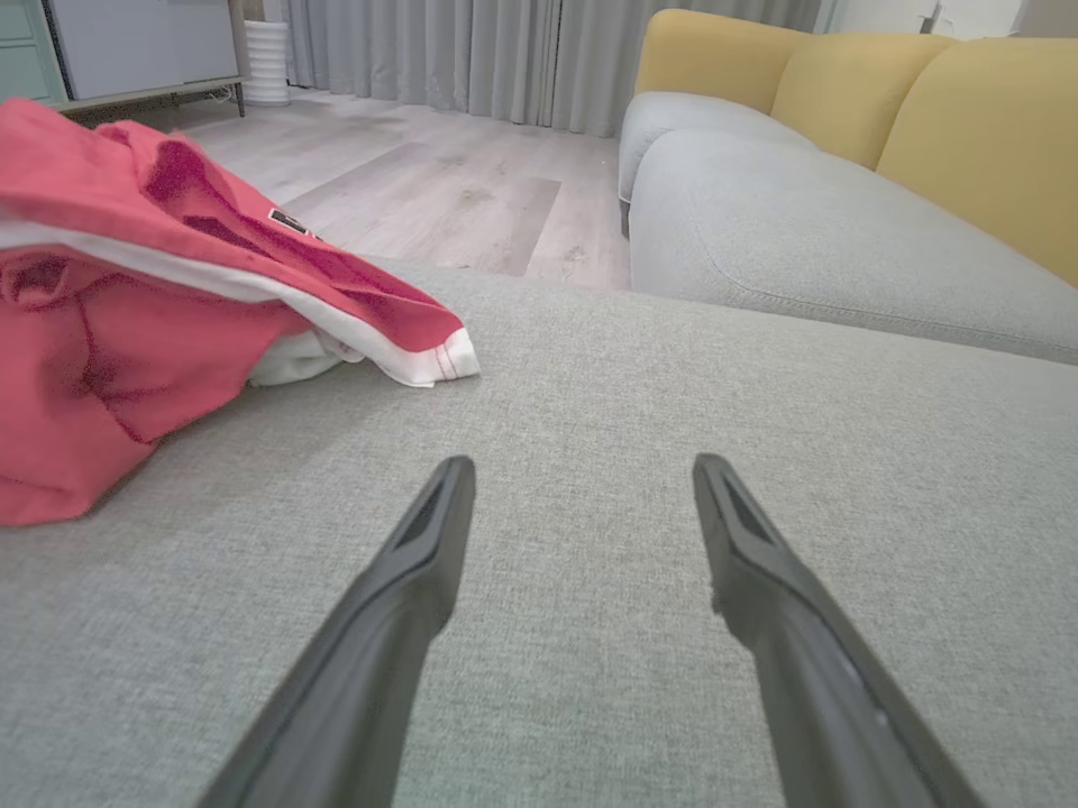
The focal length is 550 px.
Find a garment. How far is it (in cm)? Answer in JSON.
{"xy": [65, 338], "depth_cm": 16.9}
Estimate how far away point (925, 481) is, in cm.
23.7
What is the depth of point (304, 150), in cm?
205.9
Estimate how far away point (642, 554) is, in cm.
18.8
